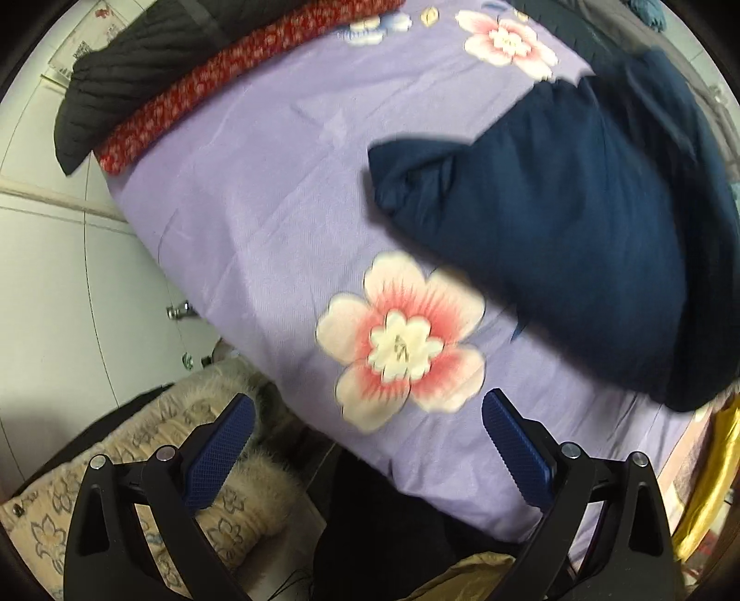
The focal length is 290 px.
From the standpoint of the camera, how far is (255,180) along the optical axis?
264 millimetres

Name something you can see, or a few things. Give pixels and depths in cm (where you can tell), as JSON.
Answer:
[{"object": "bed", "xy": [259, 222], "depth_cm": 26.5}, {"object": "garment", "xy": [555, 222], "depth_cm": 17.5}, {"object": "dark cushion", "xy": [134, 70]}, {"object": "folded blanket", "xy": [222, 79]}, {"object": "floor", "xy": [56, 287]}, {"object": "printed flower", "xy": [403, 342], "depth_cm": 25.7}]

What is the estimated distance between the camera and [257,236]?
0.870ft

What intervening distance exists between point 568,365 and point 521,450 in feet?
0.801

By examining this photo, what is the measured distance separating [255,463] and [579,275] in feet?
1.450

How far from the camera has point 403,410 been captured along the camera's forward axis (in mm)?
260

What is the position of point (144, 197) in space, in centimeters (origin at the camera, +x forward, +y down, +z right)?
(28.2, -15.9, -31.6)

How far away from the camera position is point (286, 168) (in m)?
0.261

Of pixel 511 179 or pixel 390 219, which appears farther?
pixel 390 219

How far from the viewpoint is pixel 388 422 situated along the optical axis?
0.262 m

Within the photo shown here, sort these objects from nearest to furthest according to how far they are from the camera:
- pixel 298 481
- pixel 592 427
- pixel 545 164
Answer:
pixel 545 164 → pixel 592 427 → pixel 298 481

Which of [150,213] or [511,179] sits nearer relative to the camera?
[511,179]

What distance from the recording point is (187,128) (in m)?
0.272

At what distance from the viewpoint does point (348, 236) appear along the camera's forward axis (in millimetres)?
259

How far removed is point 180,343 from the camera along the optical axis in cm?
69.2

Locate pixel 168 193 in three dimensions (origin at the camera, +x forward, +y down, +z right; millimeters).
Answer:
(276, -151, -260)

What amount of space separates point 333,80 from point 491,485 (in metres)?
0.507

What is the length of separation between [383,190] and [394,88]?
156mm
